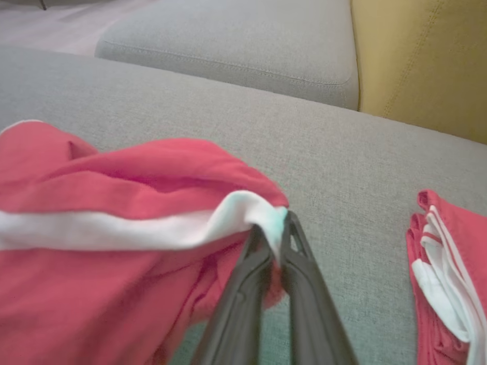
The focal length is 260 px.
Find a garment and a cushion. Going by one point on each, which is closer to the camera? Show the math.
Garment: at (94, 237), depth ≈ 8.8 cm
Cushion: at (264, 41), depth ≈ 50.1 cm
Comparison: 8.8 < 50.1
Answer: garment
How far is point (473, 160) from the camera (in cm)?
30.1
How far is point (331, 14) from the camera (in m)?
0.713
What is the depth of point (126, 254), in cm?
9.0
